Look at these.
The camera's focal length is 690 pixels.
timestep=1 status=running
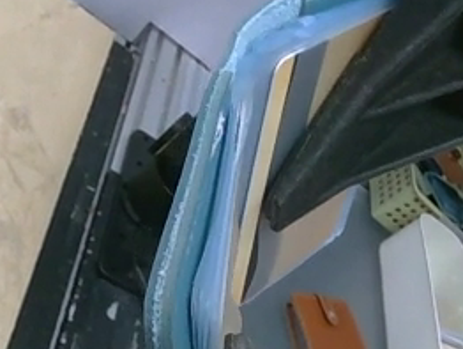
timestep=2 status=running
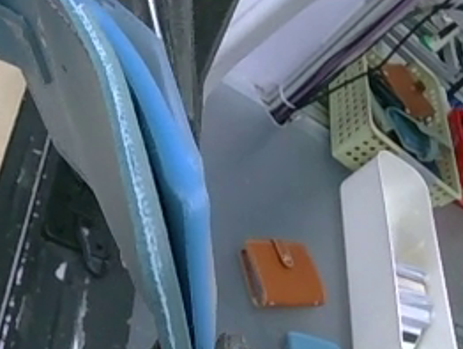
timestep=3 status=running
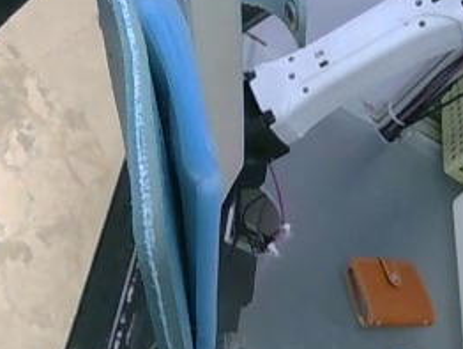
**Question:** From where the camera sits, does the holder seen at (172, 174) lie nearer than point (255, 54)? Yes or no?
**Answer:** Yes

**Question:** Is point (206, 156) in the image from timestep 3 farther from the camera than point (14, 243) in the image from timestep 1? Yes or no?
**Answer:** No

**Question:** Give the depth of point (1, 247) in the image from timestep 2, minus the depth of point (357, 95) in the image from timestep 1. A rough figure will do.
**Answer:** 43 cm

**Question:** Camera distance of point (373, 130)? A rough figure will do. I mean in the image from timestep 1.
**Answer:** 19 cm

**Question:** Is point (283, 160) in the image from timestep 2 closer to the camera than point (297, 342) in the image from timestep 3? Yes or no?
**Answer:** No

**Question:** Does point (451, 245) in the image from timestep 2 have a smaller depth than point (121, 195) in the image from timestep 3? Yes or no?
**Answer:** No

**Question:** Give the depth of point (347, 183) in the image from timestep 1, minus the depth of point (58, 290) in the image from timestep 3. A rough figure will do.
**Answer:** -40 cm

